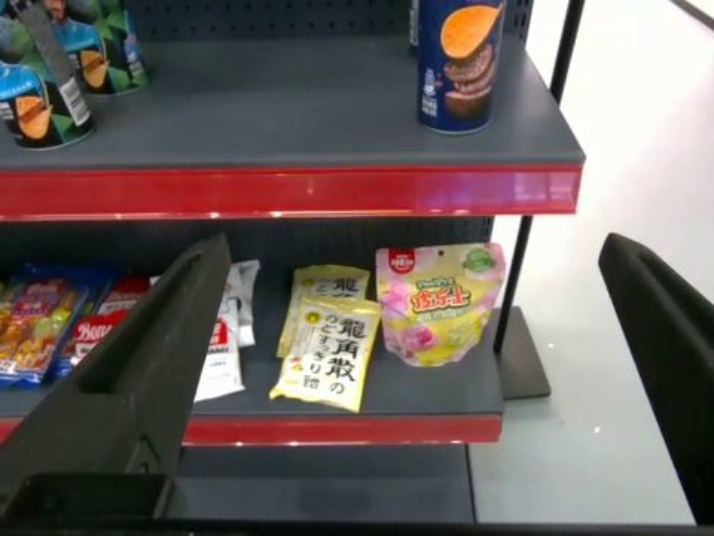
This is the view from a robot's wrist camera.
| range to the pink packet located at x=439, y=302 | 68 cm. |
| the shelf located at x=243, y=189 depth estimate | 40 cm. |
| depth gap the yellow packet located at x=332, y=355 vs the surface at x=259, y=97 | 25 cm. |
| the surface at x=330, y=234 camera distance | 85 cm. |
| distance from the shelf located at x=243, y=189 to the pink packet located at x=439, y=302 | 37 cm. |
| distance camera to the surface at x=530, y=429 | 124 cm. |
